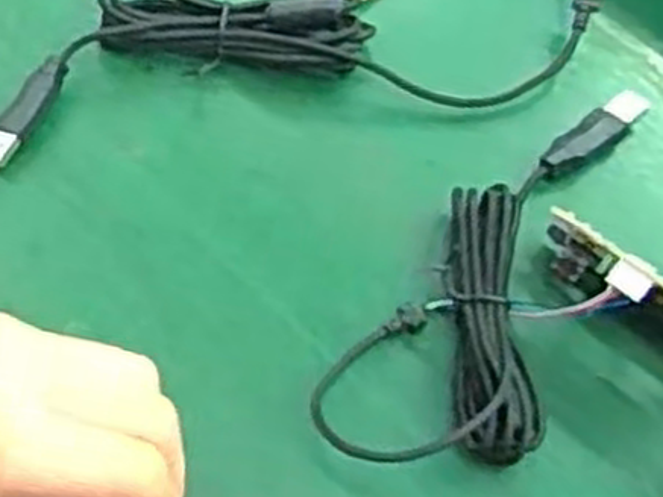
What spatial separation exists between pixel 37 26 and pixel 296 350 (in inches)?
6.79

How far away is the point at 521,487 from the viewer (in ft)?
1.261

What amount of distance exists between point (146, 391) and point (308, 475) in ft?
0.243

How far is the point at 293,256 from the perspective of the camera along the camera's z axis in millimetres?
411

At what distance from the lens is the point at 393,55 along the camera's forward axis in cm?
45.1

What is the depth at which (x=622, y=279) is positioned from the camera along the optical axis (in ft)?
1.230

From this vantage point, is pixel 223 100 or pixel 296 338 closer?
pixel 296 338

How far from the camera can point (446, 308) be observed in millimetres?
405

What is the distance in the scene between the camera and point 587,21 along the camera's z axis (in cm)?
46.2

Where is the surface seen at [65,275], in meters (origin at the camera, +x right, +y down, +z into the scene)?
(-0.093, 0.009, 0.397)

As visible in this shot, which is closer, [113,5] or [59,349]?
[59,349]

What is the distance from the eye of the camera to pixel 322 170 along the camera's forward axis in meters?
0.430

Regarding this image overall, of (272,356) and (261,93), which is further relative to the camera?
(261,93)

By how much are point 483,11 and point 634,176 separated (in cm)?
8.8

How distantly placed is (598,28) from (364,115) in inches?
3.91

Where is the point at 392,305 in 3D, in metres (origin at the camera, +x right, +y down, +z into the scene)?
(0.021, 0.020, 0.404)

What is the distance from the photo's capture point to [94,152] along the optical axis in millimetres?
422

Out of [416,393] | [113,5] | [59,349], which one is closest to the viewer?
[59,349]

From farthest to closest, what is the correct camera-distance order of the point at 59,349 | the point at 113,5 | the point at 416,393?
the point at 113,5 > the point at 416,393 > the point at 59,349

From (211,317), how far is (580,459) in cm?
13.4

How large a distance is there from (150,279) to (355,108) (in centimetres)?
10.6

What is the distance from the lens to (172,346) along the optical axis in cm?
39.4

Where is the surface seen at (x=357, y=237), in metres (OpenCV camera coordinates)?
(0.009, -0.004, 0.417)
